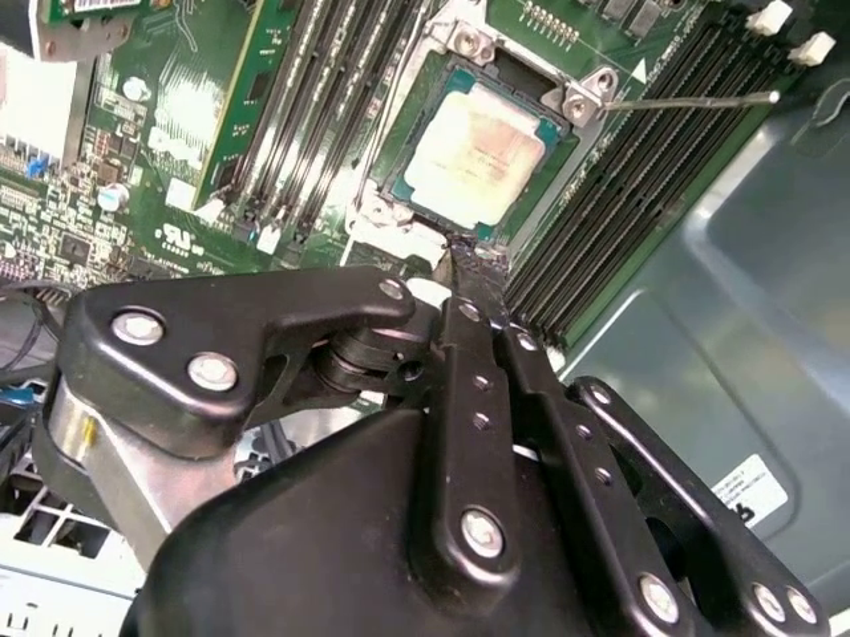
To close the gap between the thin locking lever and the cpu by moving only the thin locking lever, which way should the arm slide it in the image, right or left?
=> Left.
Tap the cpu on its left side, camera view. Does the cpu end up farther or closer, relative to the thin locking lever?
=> Closer.
